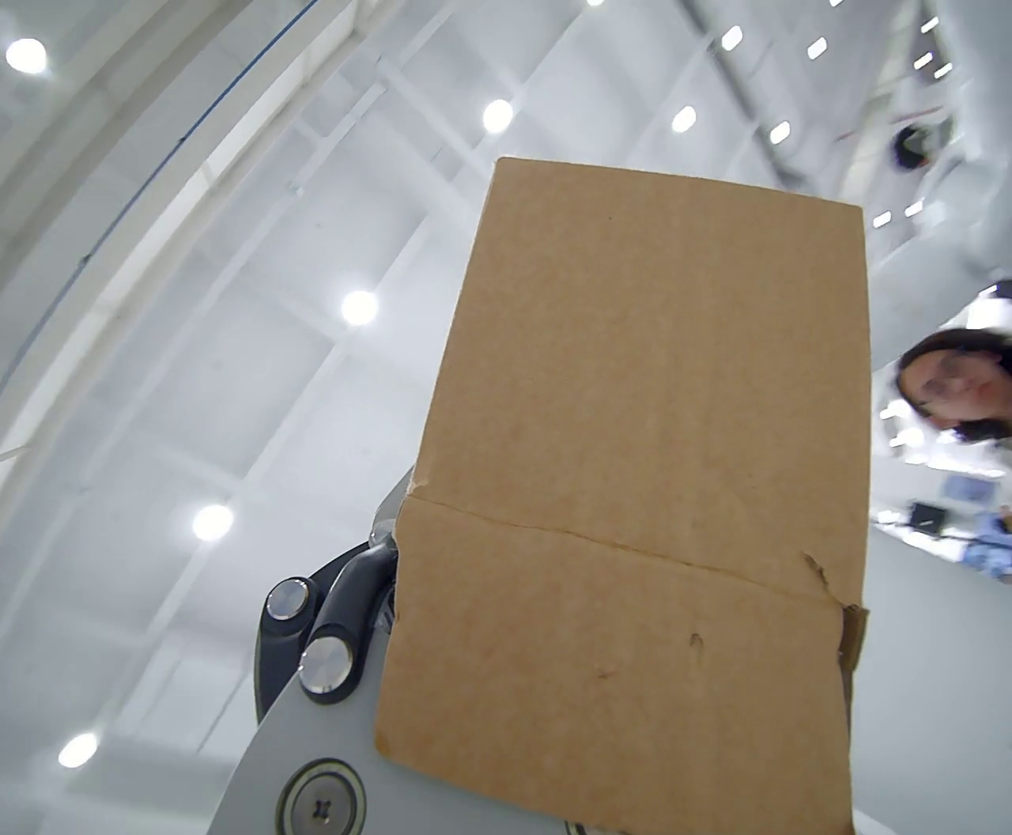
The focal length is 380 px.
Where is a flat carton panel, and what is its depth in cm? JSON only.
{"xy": [649, 475], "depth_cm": 5.4}
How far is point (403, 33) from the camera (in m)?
3.146
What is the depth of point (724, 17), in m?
3.613
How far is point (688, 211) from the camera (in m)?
0.069
